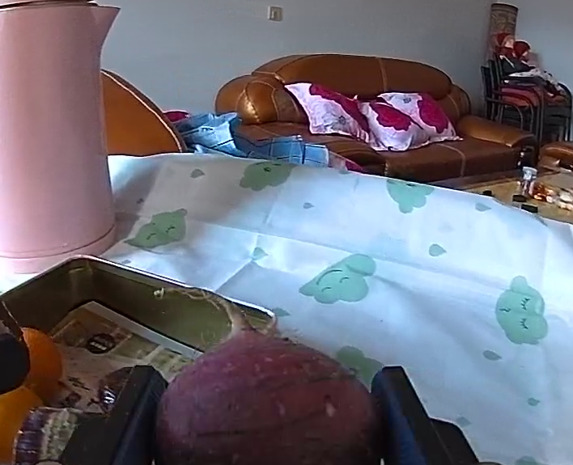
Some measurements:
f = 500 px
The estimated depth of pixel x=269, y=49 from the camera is 113.4 in.
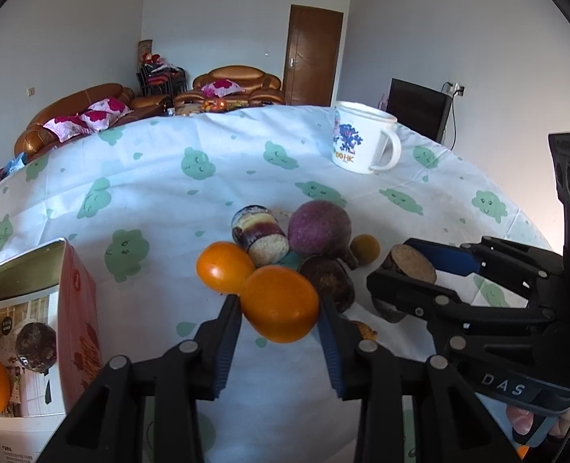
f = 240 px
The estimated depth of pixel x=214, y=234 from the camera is 8.2 in.
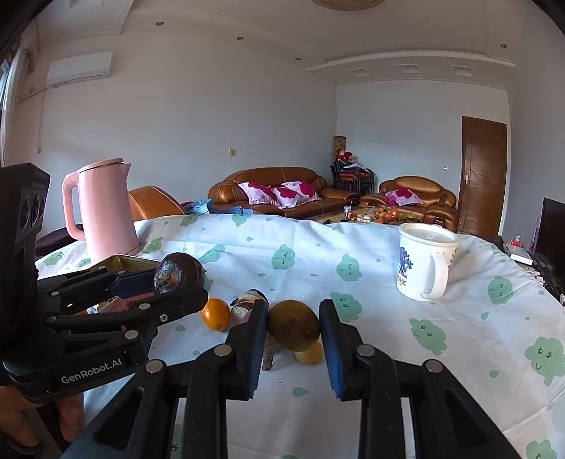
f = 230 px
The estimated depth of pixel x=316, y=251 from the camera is 16.6 in.
